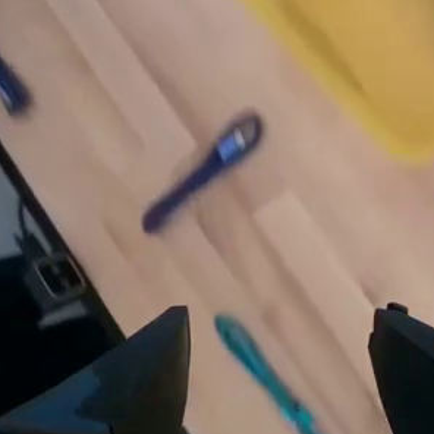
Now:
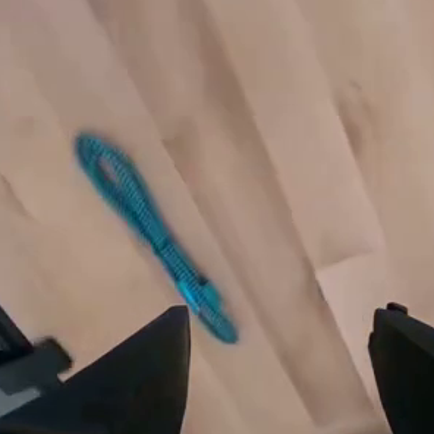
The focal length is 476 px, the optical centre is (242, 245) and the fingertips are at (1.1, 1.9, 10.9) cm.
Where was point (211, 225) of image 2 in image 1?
[297, 366]
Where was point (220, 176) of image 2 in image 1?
[296, 336]
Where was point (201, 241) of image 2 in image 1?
[292, 377]
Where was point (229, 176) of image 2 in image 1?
[302, 334]
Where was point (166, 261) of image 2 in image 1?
[272, 392]
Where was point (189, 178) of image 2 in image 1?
[279, 337]
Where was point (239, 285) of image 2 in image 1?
[324, 409]
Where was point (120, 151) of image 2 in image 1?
[237, 324]
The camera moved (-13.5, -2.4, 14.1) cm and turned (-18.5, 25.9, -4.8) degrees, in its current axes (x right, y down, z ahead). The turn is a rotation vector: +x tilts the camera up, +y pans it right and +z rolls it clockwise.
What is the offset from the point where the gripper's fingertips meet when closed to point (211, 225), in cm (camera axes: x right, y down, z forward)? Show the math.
In image 1: (297, 366)
Lens distortion: small
Without the rotation = (297, 366) rotated by (18.5, -25.9, 4.8) degrees = (71, 204)
Shift in x = 71 - 211 = -140 px
Pixels from centre = 71 - 242 = -171 px
Depth = (focal length * move right - pixels from centre * move ahead) / shift = (476 * (-13.5) - (-171) * 14.1) / (-140) = (-6426 - (-2411.1)) / (-140) = -4014.9 / (-140) = 28.7 cm
Right of the camera = (x - centre x) * depth / focal length = (211 - 242) * 28.7 / 476 = -1.9 cm
Down from the camera = (y - centre y) * depth / focal length = (225 - 245) * 28.7 / 476 = -1.2 cm
Offset = (right, down, depth) - fingertips = (-1.9, -1.2, 28.7) - (1.1, 1.9, 10.9) = (-3.0, -3.1, 17.8) cm
Between the fingers? no
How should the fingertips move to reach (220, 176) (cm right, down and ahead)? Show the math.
In image 1: (296, 336)
Lens distortion: small
Without the rotation = (296, 336) rotated by (18.5, -25.9, 4.8) degrees = (71, 174)
Shift in x = 71 - 220 = -149 px
Pixels from centre = 71 - 242 = -171 px
Depth = (focal length * move right - pixels from centre * move ahead) / shift = (476 * (-13.5) - (-171) * 14.1) / (-149) = (-6426 - (-2411.1)) / (-149) = -4014.9 / (-149) = 26.9 cm
Right of the camera = (x - centre x) * depth / focal length = (220 - 242) * 26.9 / 476 = -1.2 cm
Down from the camera = (y - centre y) * depth / focal length = (176 - 245) * 26.9 / 476 = -3.9 cm
Offset = (right, down, depth) - fingertips = (-1.2, -3.9, 26.9) - (1.1, 1.9, 10.9) = (-2.3, -5.8, 16.0) cm
Between the fingers? no
